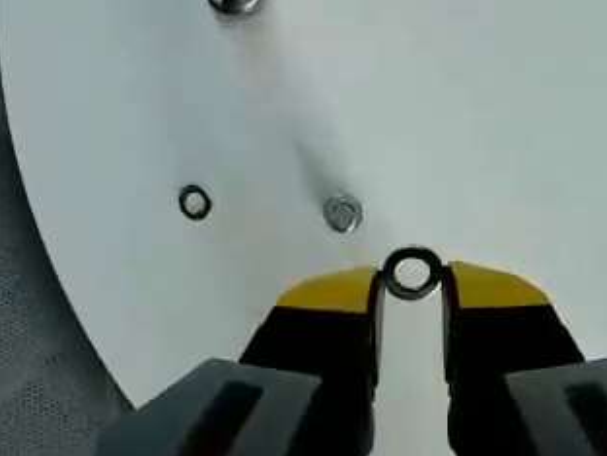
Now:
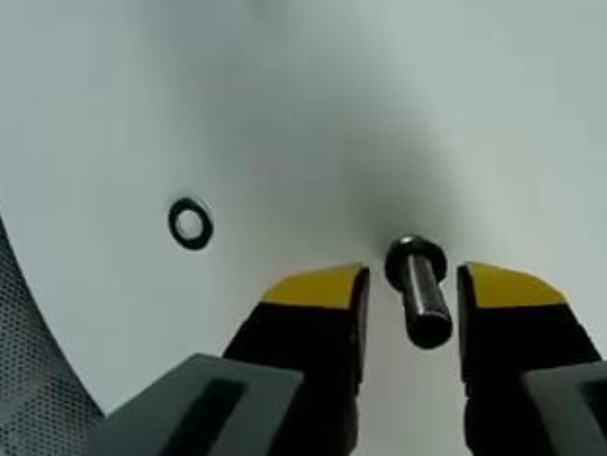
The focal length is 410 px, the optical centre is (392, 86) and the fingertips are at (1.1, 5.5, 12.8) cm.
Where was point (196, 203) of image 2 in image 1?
[200, 187]
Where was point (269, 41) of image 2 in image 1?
[256, 84]
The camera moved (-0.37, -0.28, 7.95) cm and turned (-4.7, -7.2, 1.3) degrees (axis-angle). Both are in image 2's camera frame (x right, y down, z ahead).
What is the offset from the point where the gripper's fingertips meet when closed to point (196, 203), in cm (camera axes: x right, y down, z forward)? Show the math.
Same point in image 1: (200, 187)
Lens distortion: large, but it mostly cancels out here
Without the rotation = (200, 187) rotated by (4.7, 7.2, -1.3) degrees = (264, 151)
Parallax in x = 264 - 196 = 68 px
Pixels from centre = 264 - 392 = -128 px
Depth = (focal length · move right - pixels from centre · move ahead) / parallax = (410 · (-0.37) - (-128) · 7.95) / 68 = (-151.7 - (-1017.6)) / 68 = 865.9 / 68 = 12.7 cm
Right of the camera ≈ -6.8 cm
Down from the camera ≈ 4.1 cm
From the fingertips = (right, down, depth) - fingertips = (-6.8, 4.1, 12.7) - (1.1, 5.5, 12.8) = (-7.9, -1.4, -0.1) cm
Between the fingers? no
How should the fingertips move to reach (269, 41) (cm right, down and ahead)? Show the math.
Same point in image 1: (256, 84)
Lens distortion: too large to triangulate
Depth by eye ≈ 14.7 cm
Right of the camera ≈ -4.6 cm
Down from the camera ≈ -1.7 cm
From the fingertips = (right, down, depth) - fingertips = (-4.6, -1.7, 14.7) - (1.1, 5.5, 12.8) = (-5.7, -7.2, 1.9) cm
Between the fingers? no
